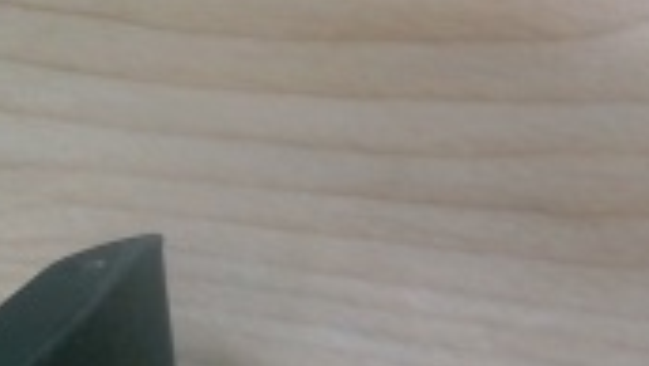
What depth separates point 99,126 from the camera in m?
0.13

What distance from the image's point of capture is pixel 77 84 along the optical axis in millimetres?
132

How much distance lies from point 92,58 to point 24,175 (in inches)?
0.86

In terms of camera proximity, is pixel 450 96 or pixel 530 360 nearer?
pixel 530 360

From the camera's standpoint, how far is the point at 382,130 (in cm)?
12.0

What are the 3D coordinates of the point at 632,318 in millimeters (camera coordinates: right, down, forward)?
(39, 17, 100)

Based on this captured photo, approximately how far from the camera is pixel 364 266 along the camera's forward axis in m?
0.11

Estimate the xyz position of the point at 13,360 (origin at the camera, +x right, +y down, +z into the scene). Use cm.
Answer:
(-2.4, 1.4, 6.7)

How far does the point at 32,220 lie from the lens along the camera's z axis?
0.394ft

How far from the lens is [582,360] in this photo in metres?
0.10

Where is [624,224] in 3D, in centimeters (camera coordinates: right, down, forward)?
(4.1, 0.6, 10.7)

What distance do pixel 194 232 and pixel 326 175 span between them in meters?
0.02

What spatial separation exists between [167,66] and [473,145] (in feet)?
0.16

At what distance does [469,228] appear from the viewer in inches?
4.33

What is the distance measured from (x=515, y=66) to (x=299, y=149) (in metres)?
0.04

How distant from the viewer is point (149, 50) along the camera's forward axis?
0.13 meters

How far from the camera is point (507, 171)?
4.49 inches

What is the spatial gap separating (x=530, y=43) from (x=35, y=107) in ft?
0.25

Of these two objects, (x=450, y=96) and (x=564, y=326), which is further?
(x=450, y=96)
